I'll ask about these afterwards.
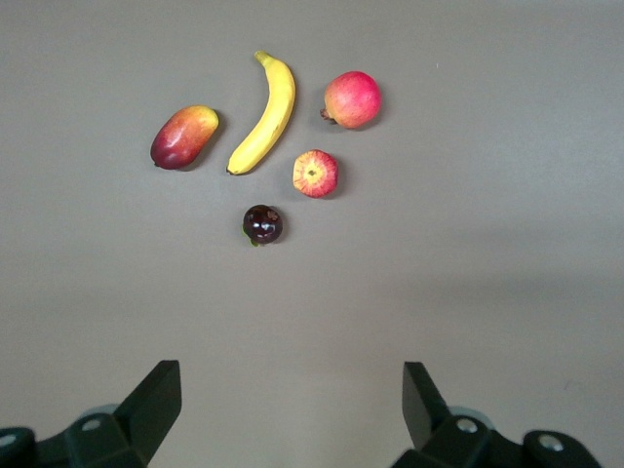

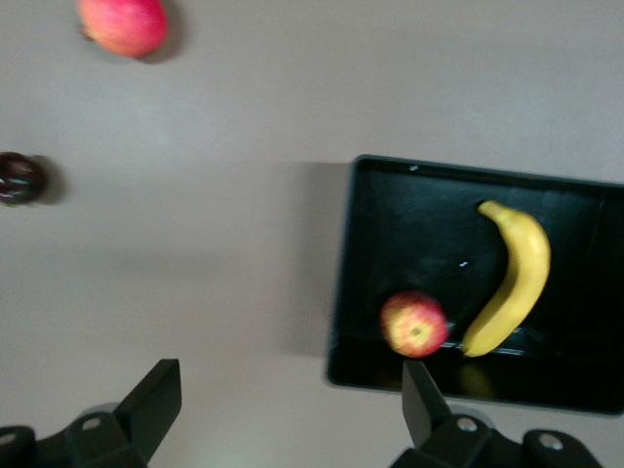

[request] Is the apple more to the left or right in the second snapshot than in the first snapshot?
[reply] right
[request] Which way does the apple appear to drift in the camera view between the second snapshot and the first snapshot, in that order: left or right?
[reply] left
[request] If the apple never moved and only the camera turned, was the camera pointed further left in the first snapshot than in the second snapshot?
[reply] no
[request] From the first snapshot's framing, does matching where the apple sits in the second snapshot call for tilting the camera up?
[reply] yes
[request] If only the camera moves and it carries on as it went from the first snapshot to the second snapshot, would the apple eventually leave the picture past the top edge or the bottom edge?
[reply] the bottom edge
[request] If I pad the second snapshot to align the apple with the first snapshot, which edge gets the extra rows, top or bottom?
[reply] bottom
